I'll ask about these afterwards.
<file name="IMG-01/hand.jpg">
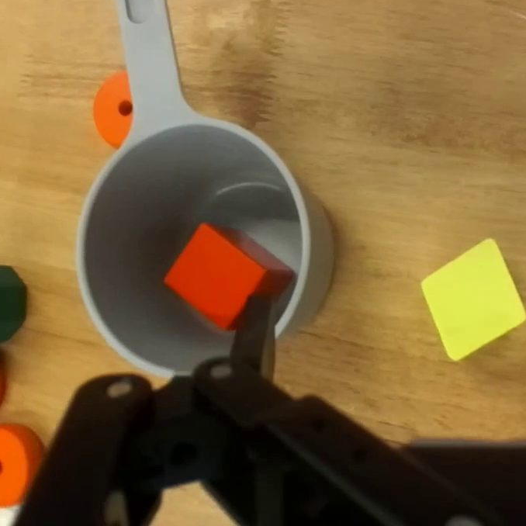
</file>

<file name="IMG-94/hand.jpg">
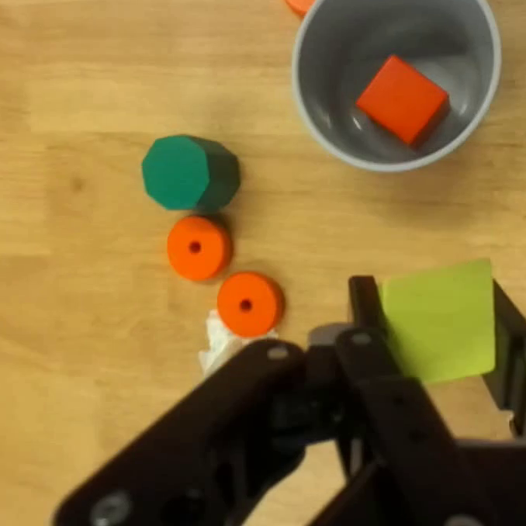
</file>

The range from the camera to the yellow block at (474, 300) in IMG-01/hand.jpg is 187 mm.
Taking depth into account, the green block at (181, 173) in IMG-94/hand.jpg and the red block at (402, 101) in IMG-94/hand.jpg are 114 mm apart.
